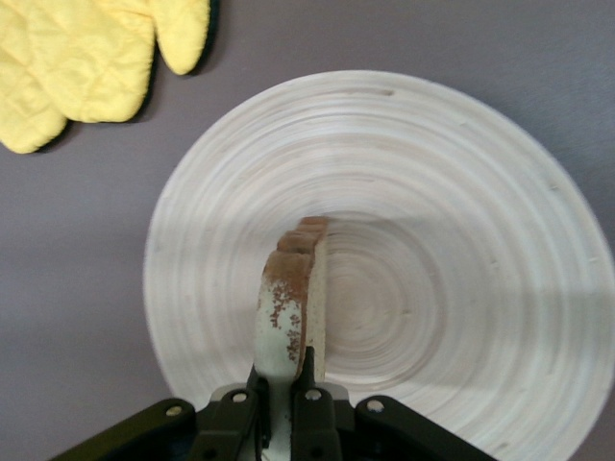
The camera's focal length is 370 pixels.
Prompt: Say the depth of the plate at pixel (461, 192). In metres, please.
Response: Approximately 0.224 m.

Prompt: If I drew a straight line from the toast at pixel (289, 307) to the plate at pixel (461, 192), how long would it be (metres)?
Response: About 0.146 m apart.

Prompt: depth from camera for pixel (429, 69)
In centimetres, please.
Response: About 24.6 cm from the camera.

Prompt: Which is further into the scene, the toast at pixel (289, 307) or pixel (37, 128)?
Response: Pixel (37, 128), I'd say.

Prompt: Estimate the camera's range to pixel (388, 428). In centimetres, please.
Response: Pixel (388, 428) sits about 9.9 cm away.

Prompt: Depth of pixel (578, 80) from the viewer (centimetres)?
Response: That's 22.1 cm.

